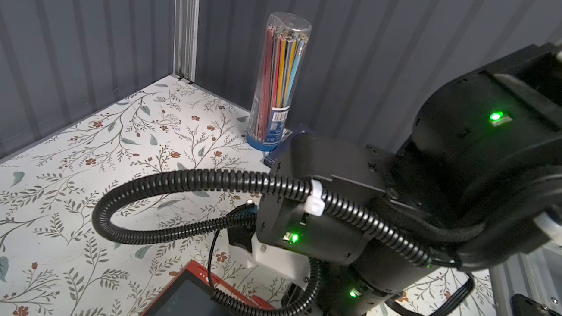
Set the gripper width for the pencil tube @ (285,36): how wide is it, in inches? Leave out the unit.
2.4
